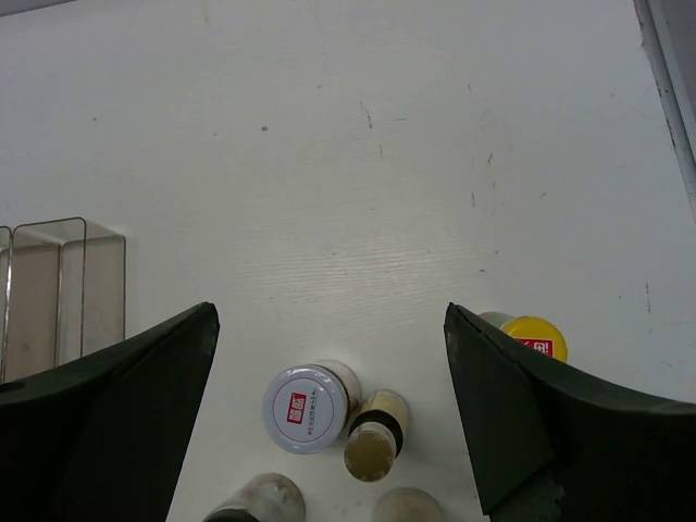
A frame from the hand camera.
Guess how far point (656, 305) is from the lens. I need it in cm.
36.8 centimeters.
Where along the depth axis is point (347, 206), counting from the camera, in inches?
16.7 inches.
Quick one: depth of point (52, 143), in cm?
I'd estimate 49.1 centimeters.
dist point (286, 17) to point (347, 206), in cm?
My estimate is 23.5 centimeters.
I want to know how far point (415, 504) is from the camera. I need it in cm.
Maybe 34.3 centimeters.
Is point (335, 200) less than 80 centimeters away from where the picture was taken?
Yes
